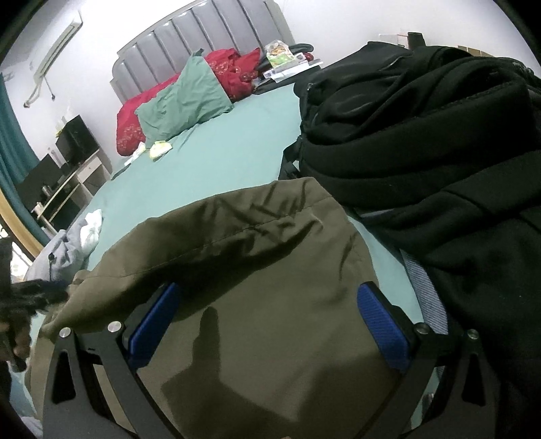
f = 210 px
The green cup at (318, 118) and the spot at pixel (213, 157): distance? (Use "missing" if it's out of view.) missing
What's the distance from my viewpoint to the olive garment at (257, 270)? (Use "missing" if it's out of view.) 15.9 cm
